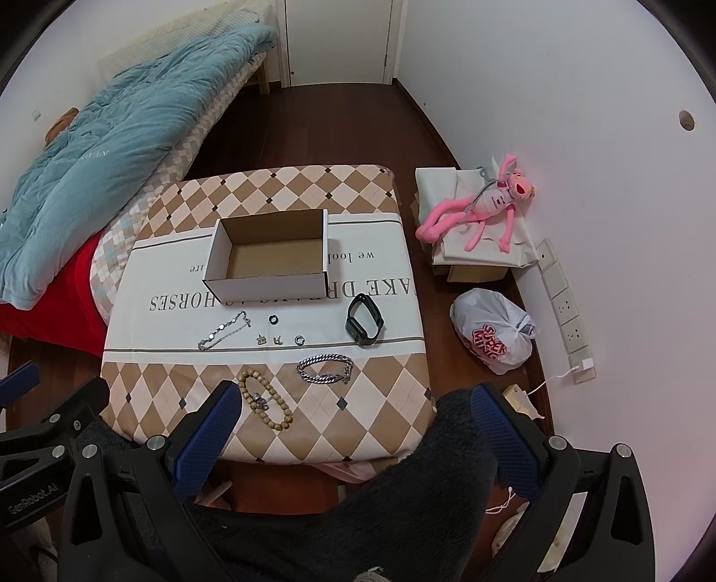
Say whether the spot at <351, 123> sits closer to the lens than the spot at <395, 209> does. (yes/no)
No.
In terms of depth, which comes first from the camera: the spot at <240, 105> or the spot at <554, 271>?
The spot at <554, 271>.
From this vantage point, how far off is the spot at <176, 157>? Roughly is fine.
60cm.
